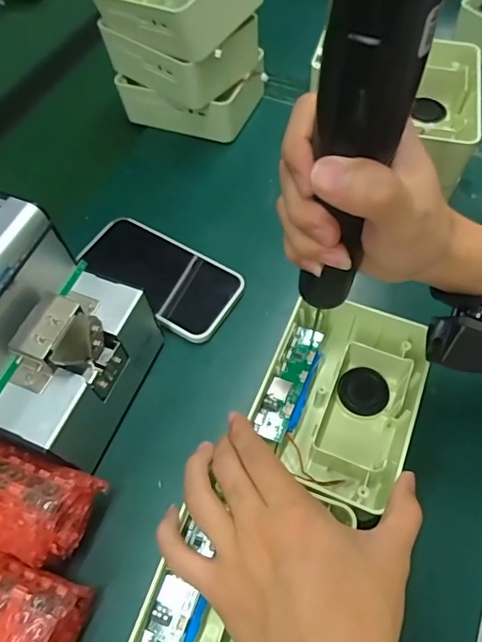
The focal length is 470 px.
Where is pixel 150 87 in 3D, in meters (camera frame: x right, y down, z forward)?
(-0.095, -0.245, 0.497)

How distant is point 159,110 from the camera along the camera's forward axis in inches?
20.35

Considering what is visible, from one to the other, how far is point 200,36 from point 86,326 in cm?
27.9

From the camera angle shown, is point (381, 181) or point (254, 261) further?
point (254, 261)

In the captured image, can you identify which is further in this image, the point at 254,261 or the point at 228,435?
the point at 254,261

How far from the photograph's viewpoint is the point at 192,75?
0.446 m

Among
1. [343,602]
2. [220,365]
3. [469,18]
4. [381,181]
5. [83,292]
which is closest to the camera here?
[381,181]

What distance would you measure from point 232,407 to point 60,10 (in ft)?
2.704

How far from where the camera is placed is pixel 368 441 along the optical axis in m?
0.356

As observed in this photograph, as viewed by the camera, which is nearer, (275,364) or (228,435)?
(228,435)

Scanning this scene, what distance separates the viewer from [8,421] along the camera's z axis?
0.959 feet

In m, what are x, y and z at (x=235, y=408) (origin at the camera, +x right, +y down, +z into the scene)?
(-0.004, 0.070, 0.377)

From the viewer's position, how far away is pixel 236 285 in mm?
419

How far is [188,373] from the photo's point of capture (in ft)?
1.284

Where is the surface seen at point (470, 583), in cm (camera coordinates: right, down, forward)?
(14.8, 17.0, 30.7)

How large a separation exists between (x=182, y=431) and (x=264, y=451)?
103 mm

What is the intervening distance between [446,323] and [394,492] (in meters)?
0.108

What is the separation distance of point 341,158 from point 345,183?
0.011 m

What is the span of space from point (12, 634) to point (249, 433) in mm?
167

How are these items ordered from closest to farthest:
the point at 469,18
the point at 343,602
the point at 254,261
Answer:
the point at 343,602 → the point at 254,261 → the point at 469,18

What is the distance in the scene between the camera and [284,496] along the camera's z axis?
0.262 m

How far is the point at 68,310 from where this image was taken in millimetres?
305

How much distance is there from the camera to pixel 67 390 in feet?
0.991
